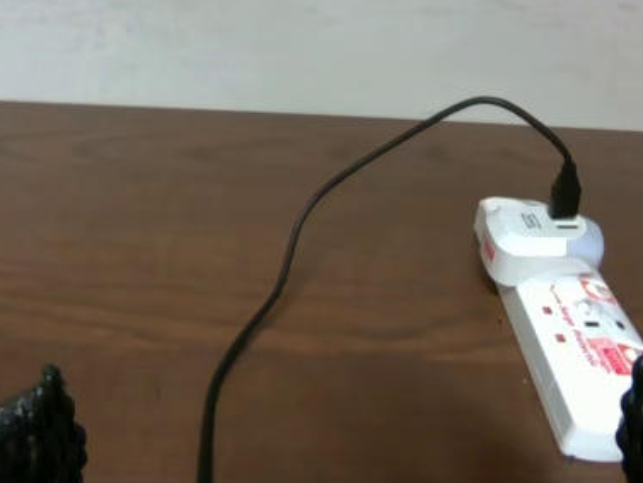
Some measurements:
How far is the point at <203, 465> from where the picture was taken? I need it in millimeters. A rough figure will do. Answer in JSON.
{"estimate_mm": 256}

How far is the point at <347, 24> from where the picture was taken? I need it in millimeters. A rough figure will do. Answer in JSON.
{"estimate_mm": 550}

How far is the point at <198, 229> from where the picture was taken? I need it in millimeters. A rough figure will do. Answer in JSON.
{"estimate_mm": 418}

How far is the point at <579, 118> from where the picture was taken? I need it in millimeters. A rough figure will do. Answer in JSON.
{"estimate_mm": 598}

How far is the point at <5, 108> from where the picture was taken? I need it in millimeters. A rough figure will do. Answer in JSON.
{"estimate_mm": 592}

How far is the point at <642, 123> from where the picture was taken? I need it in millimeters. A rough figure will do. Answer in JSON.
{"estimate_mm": 599}

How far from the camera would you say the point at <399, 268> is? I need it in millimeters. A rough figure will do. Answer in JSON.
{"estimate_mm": 384}

